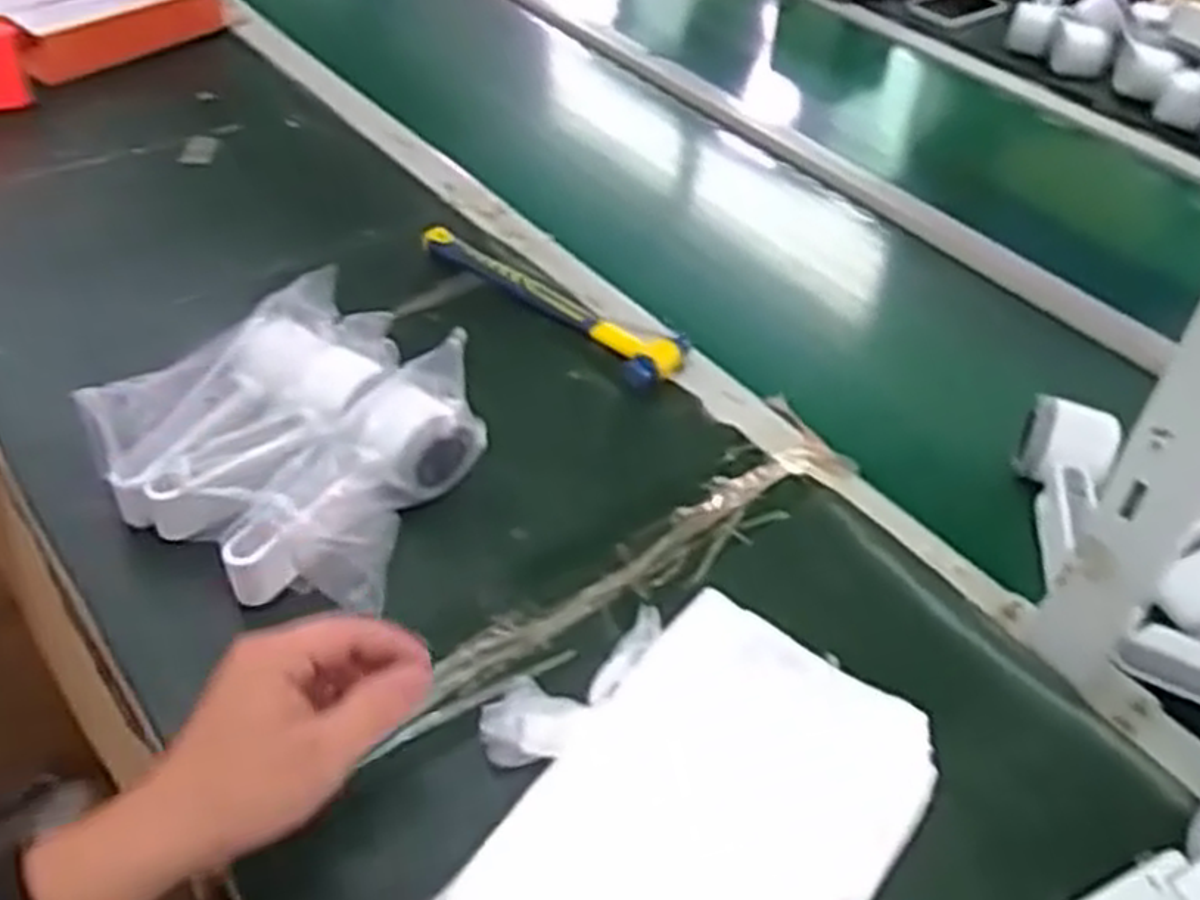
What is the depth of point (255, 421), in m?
0.601
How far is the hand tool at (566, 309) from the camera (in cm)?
83.3
